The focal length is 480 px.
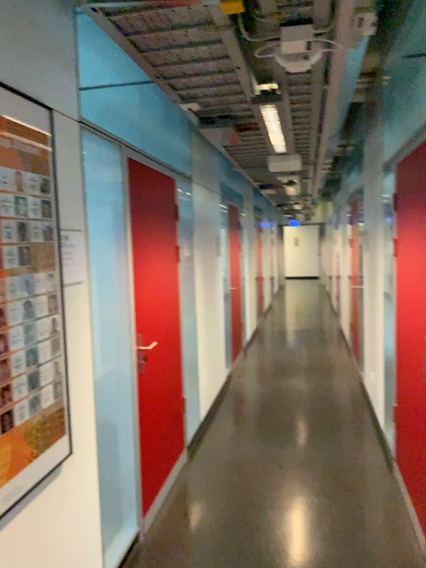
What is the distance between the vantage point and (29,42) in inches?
63.8

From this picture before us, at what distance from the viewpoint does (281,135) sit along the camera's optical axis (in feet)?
8.95

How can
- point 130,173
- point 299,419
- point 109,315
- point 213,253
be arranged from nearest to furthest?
point 109,315
point 130,173
point 299,419
point 213,253

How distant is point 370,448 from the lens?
145 inches

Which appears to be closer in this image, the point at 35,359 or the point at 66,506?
the point at 35,359

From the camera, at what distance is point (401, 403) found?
2.82m

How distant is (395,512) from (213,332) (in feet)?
7.72

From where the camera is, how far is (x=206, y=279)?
4445mm

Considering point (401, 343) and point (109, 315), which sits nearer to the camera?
point (109, 315)

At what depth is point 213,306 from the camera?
15.5 feet

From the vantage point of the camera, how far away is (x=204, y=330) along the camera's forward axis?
4340 millimetres

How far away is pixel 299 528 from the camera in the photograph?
2695mm

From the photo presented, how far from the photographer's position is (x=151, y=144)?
3.82 metres

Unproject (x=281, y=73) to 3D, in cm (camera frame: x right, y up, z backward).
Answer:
(29, 84, -196)

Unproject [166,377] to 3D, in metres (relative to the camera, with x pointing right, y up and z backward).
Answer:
(-0.30, -0.66, -3.16)

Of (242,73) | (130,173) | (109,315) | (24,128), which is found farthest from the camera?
(130,173)

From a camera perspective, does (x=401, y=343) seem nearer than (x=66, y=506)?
No

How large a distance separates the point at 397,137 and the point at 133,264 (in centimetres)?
230

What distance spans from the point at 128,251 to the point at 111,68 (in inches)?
87.6

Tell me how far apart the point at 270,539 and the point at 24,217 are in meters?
2.16

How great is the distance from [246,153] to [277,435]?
2.34m

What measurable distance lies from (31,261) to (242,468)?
2479 mm

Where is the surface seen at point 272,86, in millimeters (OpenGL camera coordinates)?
(271, 852, -2119)
